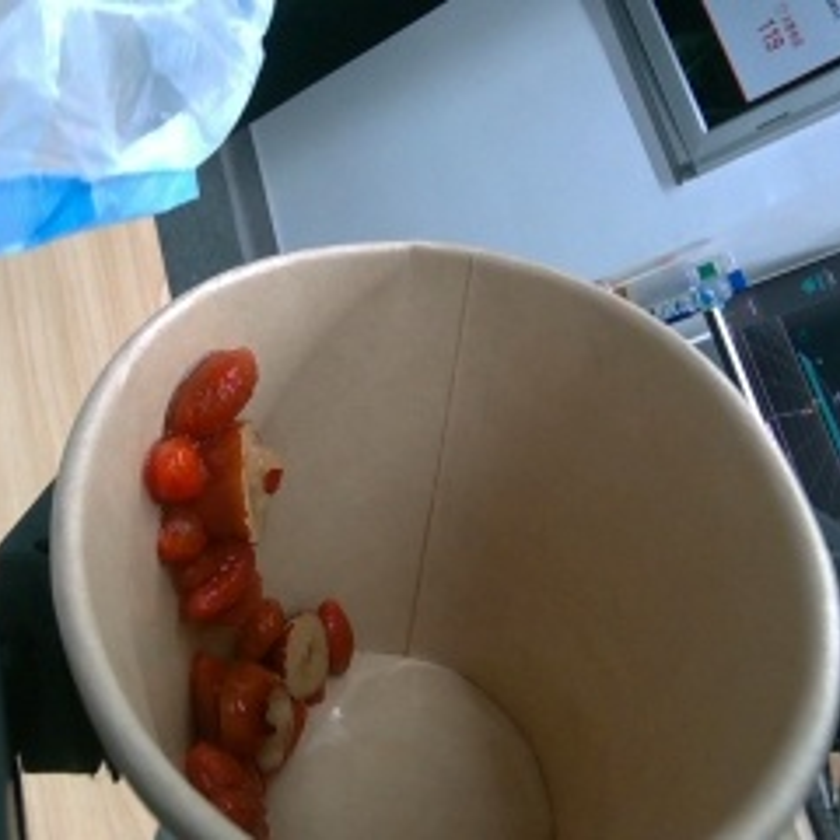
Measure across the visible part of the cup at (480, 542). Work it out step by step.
Physical size ≈ 7.1 cm
Opposite edges: (54, 542), (820, 542)
Size in pixels = 820 - 54 = 766 px
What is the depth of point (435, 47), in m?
1.578
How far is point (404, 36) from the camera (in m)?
1.621
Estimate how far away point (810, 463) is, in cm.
155.5
